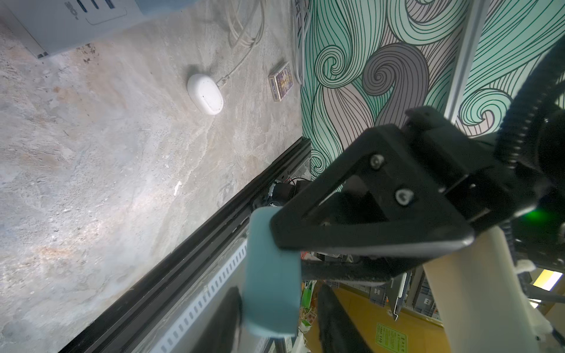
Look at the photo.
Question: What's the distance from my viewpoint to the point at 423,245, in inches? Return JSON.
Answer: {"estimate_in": 3}

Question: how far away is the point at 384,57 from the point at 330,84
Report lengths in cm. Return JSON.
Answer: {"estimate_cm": 16}

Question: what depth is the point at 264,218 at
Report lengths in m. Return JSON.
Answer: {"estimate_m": 0.10}

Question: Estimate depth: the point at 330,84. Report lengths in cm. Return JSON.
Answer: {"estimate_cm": 65}

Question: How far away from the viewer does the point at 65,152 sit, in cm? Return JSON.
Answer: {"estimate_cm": 19}

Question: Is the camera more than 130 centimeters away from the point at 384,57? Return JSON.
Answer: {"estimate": false}

